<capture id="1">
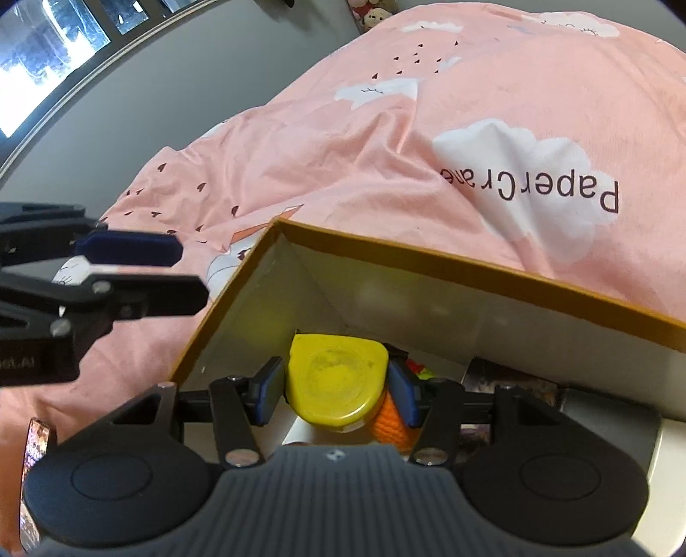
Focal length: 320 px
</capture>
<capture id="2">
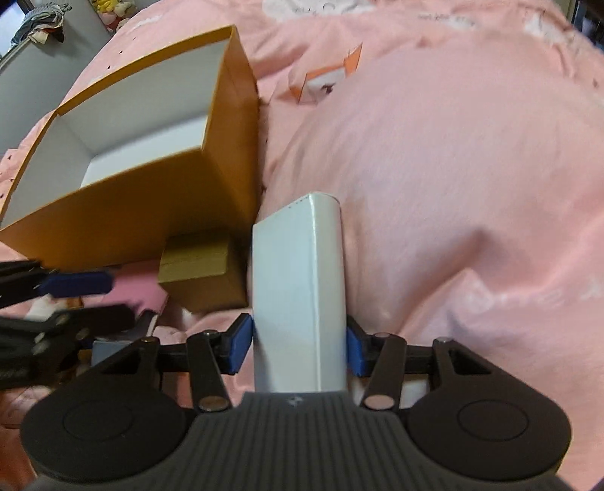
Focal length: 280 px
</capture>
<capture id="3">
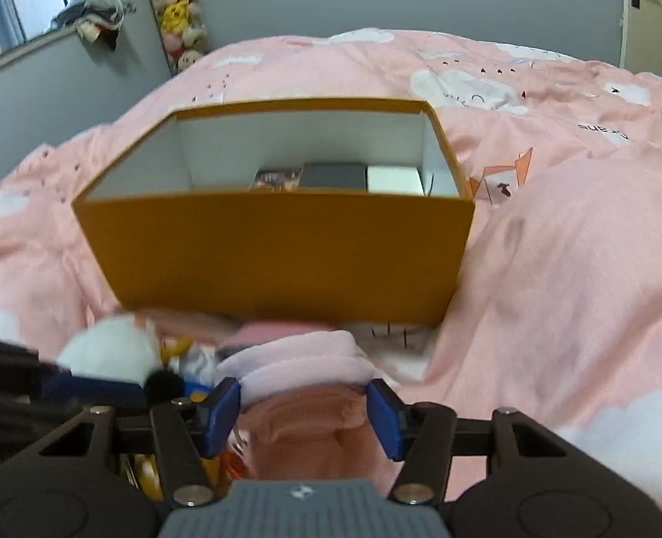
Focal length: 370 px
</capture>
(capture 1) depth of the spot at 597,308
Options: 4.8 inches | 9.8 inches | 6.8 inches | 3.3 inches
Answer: 3.3 inches
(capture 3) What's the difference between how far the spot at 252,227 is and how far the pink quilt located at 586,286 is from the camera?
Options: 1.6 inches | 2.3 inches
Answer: 2.3 inches
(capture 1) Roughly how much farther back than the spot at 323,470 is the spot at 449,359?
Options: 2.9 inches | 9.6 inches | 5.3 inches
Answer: 5.3 inches
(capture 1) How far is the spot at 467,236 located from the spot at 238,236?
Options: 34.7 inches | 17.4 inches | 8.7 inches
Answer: 8.7 inches
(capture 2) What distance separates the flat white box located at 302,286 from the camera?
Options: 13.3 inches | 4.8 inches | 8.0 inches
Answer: 4.8 inches
